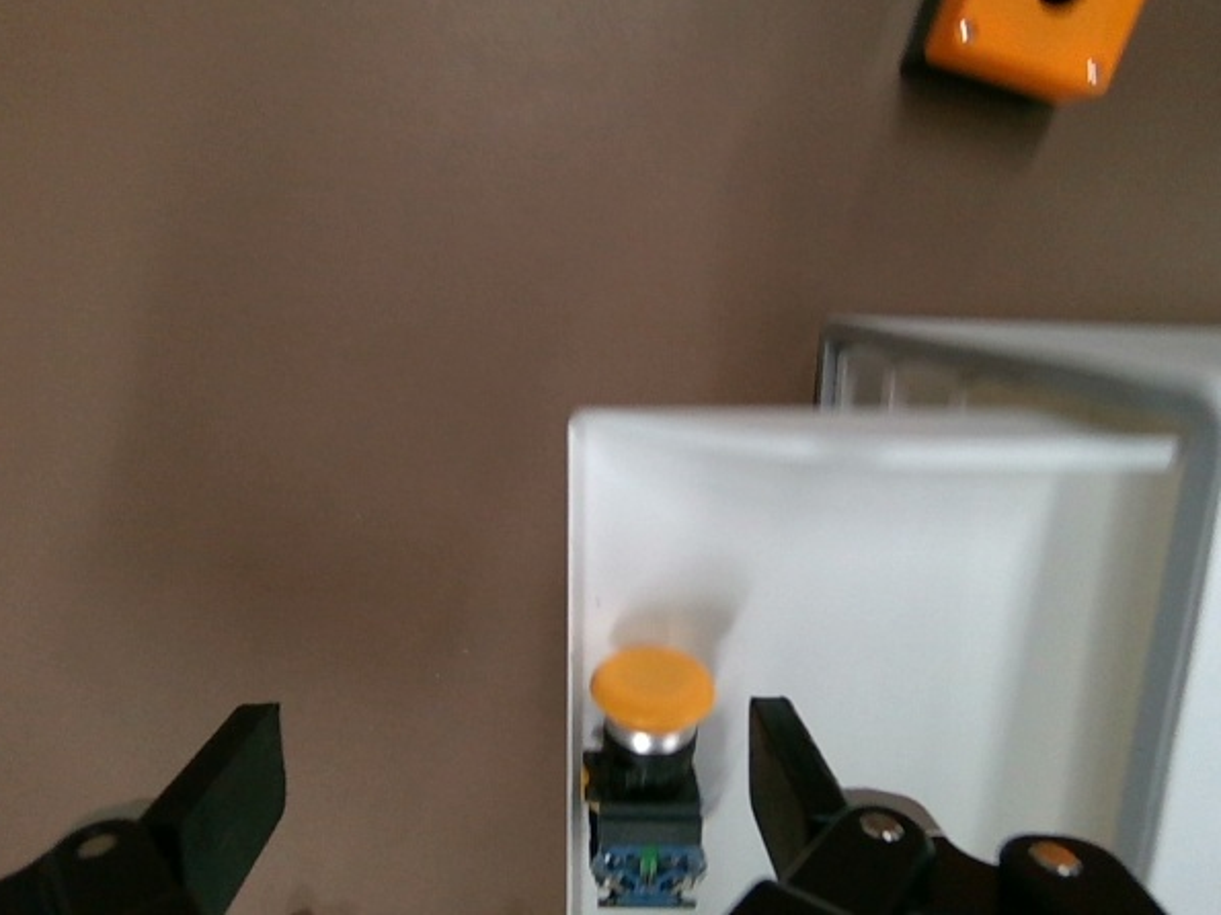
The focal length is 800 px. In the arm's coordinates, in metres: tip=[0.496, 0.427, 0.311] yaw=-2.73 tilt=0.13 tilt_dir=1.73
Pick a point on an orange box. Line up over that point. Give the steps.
Orange box: pixel (1037, 17)
Going straight down, the gripper lands at: (561, 401)
Offset right in the image ≈ 0.224 m
Offset up in the image ≈ 0.190 m
Image right, in the arm's axes = (cos(yaw), sin(yaw)) = (cos(-2.73), sin(-2.73)) = (-0.916, -0.400)
Image up, in the arm's axes = (-sin(yaw), cos(yaw)) = (0.400, -0.916)
Move = offset right · image right + offset up · image up = 0.224 · (-0.916, -0.400) + 0.190 · (0.400, -0.916) = (-0.129, -0.264) m
Goal = tip + move = (0.496, 0.427) + (-0.129, -0.264) = (0.367, 0.163) m
Length of the move = √((-0.129)² + (-0.264)²) = 0.294 m
Lined up before the move (within 0.02 m)? 0.294 ≥ 0.02, so no
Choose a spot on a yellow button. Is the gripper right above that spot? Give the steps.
Yellow button: pixel (657, 690)
Going straight down, the gripper lands at: (561, 401)
Offset right in the image ≈ 0.035 m
Offset up in the image ≈ -0.036 m
Image right, in the arm's axes = (cos(yaw), sin(yaw)) = (cos(-2.73), sin(-2.73)) = (-0.916, -0.400)
Image up, in the arm's axes = (-sin(yaw), cos(yaw)) = (0.400, -0.916)
Move = offset right · image right + offset up · image up = 0.035 · (-0.916, -0.400) + (-0.036) · (0.400, -0.916) = (-0.046, 0.019) m
Goal = tip + move = (0.496, 0.427) + (-0.046, 0.019) = (0.450, 0.446) m
Length of the move = √((-0.046)² + 0.019²) = 0.050 m
Lined up (within 0.02 m)? 0.050 ≥ 0.02, so no
